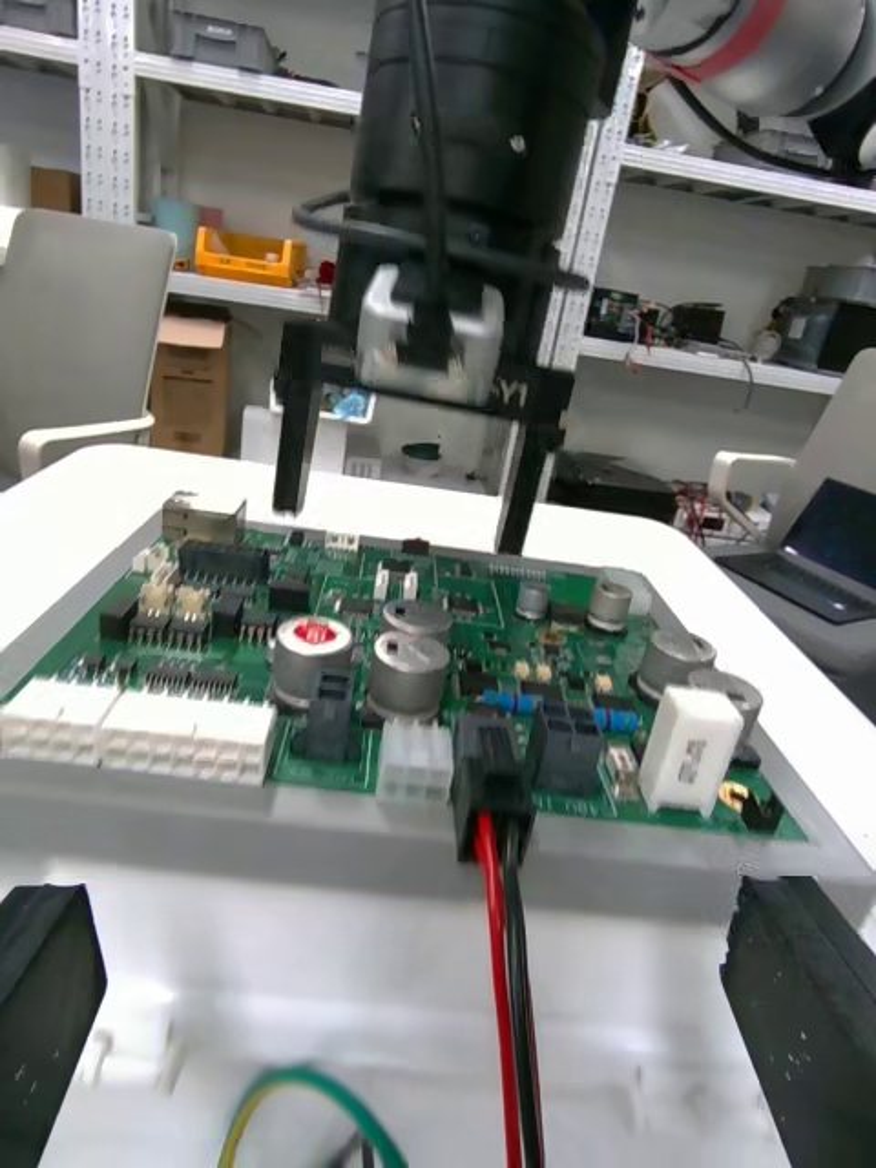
Query: Width of the white relay block at [688, 752] greater than 40 millimeters?
Result: Nope.
Query: Guess the length of the white relay block at [688, 752]. (Unit: millimetres) Use a full sentence.
Result: The span of the white relay block at [688, 752] along its longest direction is 24 millimeters.
